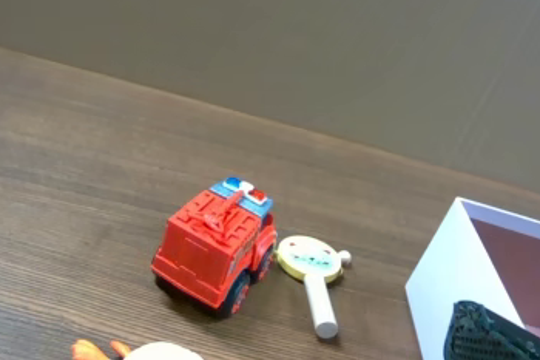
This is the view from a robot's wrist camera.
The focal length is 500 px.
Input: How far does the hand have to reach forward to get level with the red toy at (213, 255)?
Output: 0.168m
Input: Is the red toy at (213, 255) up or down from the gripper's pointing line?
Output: down
